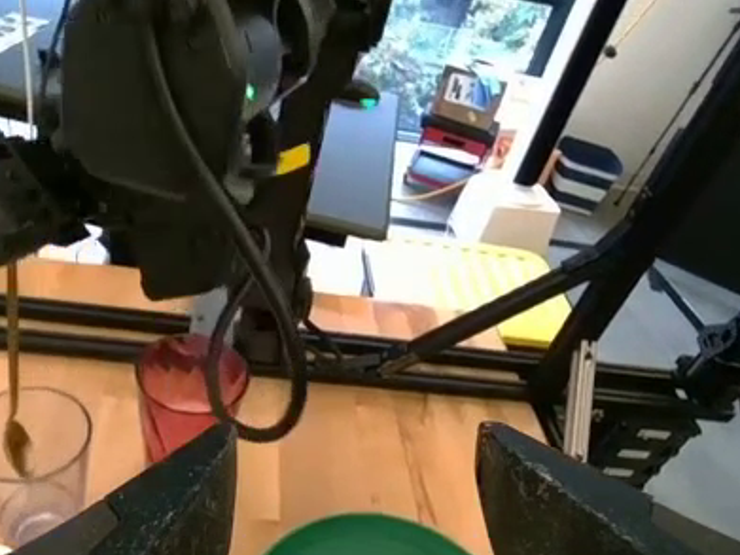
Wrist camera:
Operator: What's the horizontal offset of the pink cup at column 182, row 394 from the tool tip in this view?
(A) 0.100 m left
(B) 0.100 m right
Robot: A
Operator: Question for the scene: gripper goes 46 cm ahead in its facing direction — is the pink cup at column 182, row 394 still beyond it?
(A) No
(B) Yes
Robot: A
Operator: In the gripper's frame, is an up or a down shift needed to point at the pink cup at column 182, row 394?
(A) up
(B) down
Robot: B
